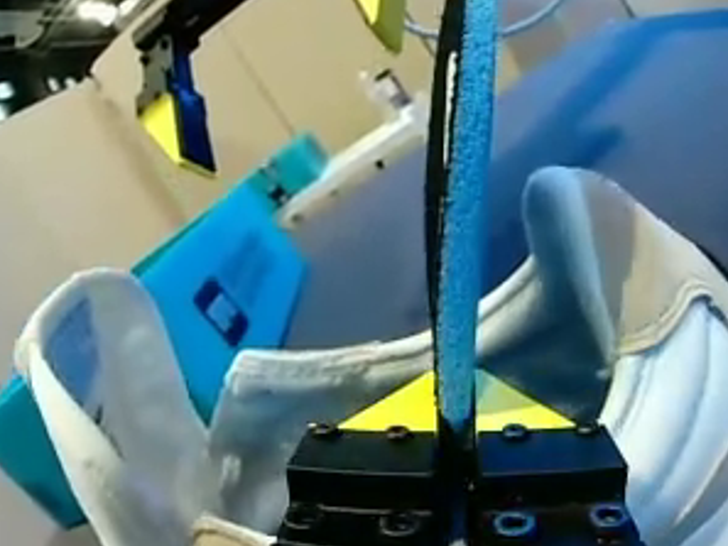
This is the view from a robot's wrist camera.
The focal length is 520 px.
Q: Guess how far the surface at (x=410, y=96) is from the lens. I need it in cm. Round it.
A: ~191 cm
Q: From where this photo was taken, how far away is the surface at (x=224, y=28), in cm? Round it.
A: ~211 cm
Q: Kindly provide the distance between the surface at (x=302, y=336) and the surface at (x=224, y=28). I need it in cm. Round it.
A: ~207 cm
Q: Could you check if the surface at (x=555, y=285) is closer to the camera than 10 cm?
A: no
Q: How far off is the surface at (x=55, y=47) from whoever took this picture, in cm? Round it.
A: ~562 cm
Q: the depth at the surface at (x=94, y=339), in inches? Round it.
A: ~4 in
